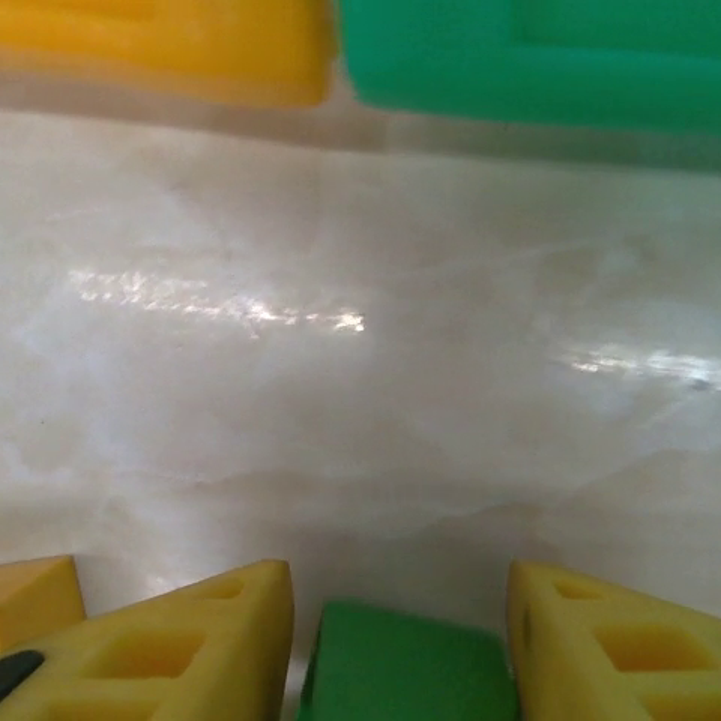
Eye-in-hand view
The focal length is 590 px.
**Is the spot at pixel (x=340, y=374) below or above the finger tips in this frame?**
Above.

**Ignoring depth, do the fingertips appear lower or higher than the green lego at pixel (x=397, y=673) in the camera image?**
Higher.

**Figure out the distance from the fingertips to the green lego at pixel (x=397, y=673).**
17 mm.

